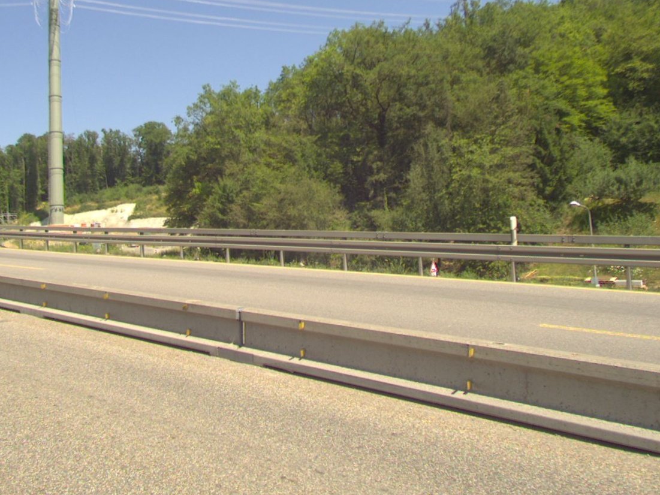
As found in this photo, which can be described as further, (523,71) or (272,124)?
(272,124)

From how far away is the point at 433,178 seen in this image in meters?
50.8

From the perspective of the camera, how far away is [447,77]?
6209cm

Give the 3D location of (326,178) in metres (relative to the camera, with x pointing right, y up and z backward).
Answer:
(-0.49, 7.83, -69.74)

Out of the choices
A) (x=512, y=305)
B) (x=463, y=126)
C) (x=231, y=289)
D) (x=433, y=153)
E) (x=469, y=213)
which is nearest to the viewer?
(x=512, y=305)

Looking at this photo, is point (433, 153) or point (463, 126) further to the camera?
point (463, 126)

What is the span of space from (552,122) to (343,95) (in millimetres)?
22318

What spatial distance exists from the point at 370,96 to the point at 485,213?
2157 cm

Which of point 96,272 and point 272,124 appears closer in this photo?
point 96,272

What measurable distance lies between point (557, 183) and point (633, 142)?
46.4 ft

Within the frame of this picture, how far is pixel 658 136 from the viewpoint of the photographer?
61615 millimetres

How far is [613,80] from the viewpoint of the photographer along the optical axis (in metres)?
66.5

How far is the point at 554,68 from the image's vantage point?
202ft

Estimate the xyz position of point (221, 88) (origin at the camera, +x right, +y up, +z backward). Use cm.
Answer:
(-1394, 1990, -7481)

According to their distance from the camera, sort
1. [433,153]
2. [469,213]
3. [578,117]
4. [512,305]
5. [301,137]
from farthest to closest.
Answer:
[301,137] → [578,117] → [433,153] → [469,213] → [512,305]

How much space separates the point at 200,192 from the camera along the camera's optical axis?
76.5m

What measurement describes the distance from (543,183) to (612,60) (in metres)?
22.9

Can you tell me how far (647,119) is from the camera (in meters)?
61.6

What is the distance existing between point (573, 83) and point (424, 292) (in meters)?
57.3

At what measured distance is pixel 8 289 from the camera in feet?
28.1

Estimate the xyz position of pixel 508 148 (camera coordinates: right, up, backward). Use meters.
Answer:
(14.46, 7.93, -50.77)

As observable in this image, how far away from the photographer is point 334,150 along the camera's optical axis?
72.2 meters

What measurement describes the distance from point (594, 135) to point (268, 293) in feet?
214
